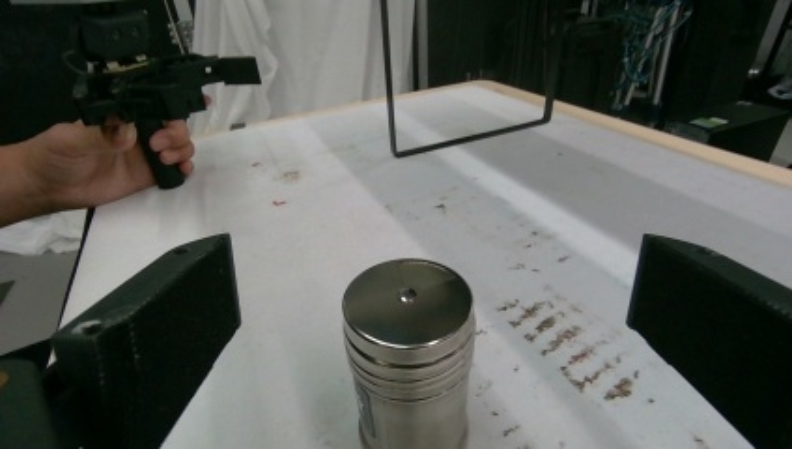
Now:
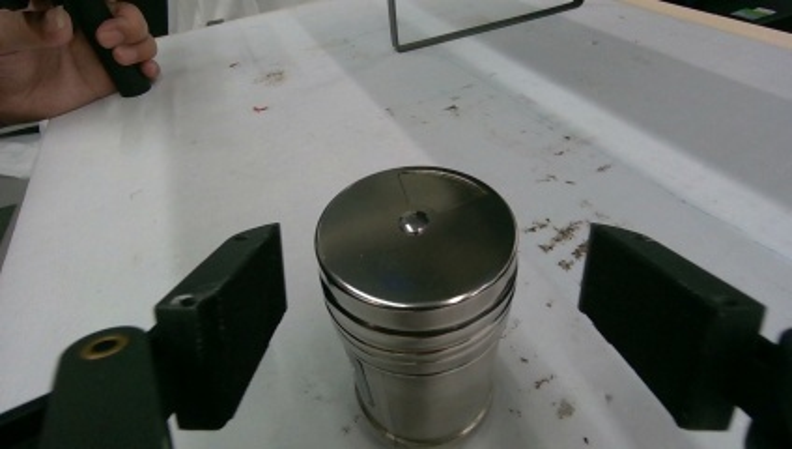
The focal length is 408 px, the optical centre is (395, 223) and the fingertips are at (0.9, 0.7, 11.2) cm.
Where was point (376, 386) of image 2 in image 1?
[378, 415]
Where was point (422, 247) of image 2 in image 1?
[412, 311]
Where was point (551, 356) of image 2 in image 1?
[517, 410]
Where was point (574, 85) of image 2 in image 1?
[541, 189]
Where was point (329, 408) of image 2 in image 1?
out of view
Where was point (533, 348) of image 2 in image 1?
[502, 404]
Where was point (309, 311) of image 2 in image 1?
[322, 371]
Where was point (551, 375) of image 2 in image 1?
[517, 425]
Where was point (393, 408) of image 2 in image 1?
[390, 436]
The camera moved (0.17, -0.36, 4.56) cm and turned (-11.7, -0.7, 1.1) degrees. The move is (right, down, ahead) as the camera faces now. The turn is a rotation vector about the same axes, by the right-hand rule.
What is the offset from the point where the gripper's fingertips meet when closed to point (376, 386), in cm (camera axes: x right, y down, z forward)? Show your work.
Same point in image 1: (378, 415)
Lens distortion: small
With the camera's turn undone = (378, 415) rotated by (11.7, 0.7, -1.1) degrees = (387, 321)
Shift in y = 321 - 386 = -65 px
Pixels from centre = 321 - 223 = 98 px
Depth = (focal length * move down - pixels from centre * move ahead) / shift = (408 * (-0.36) - 98 * 4.56) / (-65) = (-146.88 - 446.88) / (-65) = -593.76 / (-65) = 9.1 cm
Right of the camera = (x - centre x) * depth / focal length = (376 - 395) * 9.1 / 408 = -0.4 cm
Down from the camera = (y - centre y) * depth / focal length = (386 - 223) * 9.1 / 408 = 3.6 cm
Offset = (right, down, depth) - fingertips = (-0.4, 3.6, 9.1) - (0.9, 0.7, 11.2) = (-1.3, 2.9, -2.1) cm
Between the fingers? no
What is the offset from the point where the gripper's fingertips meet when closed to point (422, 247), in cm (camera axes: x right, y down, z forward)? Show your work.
Same point in image 1: (412, 311)
Lens distortion: small
With the camera's turn undone = (412, 311) rotated by (11.7, 0.7, -1.1) degrees = (417, 226)
Shift in y = 226 - 247 = -21 px
Pixels from centre = 226 - 223 = 3 px
Depth = (focal length * move down - pixels from centre * move ahead) / shift = (408 * (-0.36) - 3 * 4.56) / (-21) = (-146.88 - 13.68) / (-21) = -160.56 / (-21) = 7.6 cm
Right of the camera = (x - centre x) * depth / focal length = (422 - 395) * 7.6 / 408 = 0.5 cm
Down from the camera = (y - centre y) * depth / focal length = (247 - 223) * 7.6 / 408 = 0.4 cm
Offset = (right, down, depth) - fingertips = (0.5, 0.4, 7.6) - (0.9, 0.7, 11.2) = (-0.4, -0.3, -3.6) cm
Between the fingers? maybe
